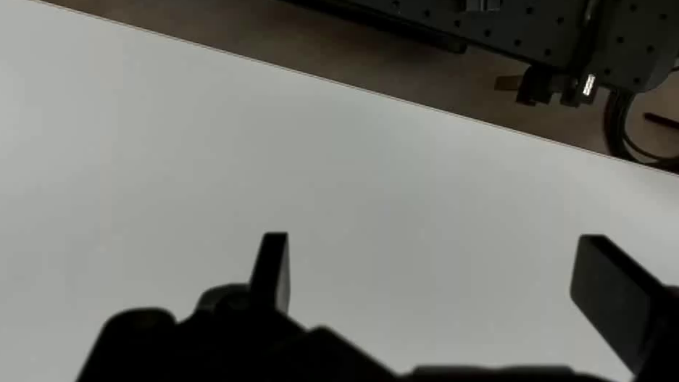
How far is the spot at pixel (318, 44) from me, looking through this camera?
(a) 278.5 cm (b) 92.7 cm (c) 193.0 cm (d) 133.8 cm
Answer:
(d) 133.8 cm
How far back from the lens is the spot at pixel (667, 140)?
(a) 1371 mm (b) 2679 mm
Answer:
(a) 1371 mm
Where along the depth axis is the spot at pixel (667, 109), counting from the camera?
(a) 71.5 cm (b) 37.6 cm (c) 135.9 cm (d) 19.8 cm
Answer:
(c) 135.9 cm
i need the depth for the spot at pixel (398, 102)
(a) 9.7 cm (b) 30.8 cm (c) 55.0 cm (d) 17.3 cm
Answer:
(c) 55.0 cm
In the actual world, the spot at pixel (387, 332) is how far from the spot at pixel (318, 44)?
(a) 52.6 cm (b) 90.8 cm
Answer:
(b) 90.8 cm
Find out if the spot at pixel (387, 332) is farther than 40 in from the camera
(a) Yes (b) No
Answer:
(b) No
